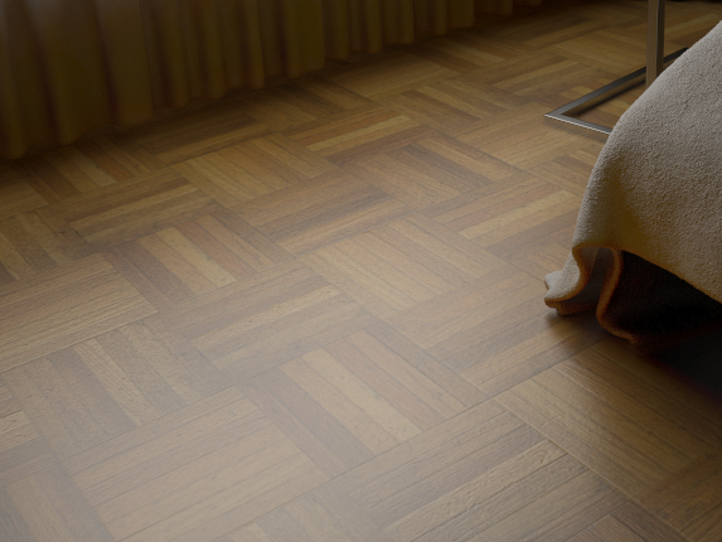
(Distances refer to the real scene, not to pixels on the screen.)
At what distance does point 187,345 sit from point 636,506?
72cm

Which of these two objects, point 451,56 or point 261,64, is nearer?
point 261,64

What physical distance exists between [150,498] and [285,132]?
3.80 ft

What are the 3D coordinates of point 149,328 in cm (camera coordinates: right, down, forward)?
(-33, 9, 178)

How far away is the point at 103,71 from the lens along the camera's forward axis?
2.40 m

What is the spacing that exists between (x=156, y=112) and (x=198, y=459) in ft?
4.25

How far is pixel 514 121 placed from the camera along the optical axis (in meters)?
2.39

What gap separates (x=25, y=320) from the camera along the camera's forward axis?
183 centimetres

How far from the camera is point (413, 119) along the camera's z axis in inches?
96.4

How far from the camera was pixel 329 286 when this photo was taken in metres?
1.85

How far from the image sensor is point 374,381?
1.61 metres

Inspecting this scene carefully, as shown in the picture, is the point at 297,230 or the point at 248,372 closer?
the point at 248,372

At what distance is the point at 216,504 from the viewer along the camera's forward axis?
1.42 m

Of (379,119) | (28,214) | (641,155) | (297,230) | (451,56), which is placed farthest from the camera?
(451,56)

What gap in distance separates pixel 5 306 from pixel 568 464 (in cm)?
98

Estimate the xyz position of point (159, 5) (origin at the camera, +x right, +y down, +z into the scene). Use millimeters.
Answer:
(-443, -579, 2398)

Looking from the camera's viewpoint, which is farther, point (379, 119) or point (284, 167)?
point (379, 119)

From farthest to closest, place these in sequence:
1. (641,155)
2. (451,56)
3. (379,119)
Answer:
(451,56) → (379,119) → (641,155)

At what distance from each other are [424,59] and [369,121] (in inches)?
16.3

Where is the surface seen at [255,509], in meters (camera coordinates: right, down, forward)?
(-0.13, 0.29, 1.40)

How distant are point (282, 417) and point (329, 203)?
0.65m

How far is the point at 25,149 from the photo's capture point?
92.1 inches

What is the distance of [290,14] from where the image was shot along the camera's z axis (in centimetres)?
255
